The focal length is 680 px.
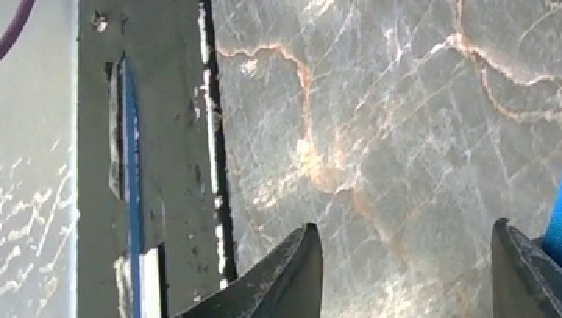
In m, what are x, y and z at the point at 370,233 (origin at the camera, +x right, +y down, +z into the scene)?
(0.025, 0.021, 0.187)

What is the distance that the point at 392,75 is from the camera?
0.19 metres

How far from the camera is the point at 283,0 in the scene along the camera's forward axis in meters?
0.24

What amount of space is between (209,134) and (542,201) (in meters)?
0.15

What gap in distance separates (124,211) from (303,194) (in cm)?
11.9

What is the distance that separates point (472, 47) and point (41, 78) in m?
0.33

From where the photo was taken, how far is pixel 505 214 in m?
0.15

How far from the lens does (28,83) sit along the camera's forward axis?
45.5 centimetres

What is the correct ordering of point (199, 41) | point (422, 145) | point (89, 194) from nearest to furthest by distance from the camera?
point (422, 145) < point (199, 41) < point (89, 194)

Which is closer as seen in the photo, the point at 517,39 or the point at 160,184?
the point at 517,39

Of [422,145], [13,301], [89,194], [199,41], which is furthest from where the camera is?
[13,301]

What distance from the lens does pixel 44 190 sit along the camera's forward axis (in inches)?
15.60

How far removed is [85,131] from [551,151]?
26.6 centimetres

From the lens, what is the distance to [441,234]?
0.17 meters

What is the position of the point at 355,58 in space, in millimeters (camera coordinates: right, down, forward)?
(23, -31, 206)

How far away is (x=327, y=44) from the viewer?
0.22 metres

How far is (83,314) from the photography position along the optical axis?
322 mm

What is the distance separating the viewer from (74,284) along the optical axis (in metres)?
0.34

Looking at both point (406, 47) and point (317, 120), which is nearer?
point (406, 47)

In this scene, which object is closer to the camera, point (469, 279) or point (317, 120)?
point (469, 279)

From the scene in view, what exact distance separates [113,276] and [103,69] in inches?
4.27

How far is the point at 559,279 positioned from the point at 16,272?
0.36 m

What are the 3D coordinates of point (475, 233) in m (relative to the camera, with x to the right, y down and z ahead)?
(0.047, 0.018, 0.157)
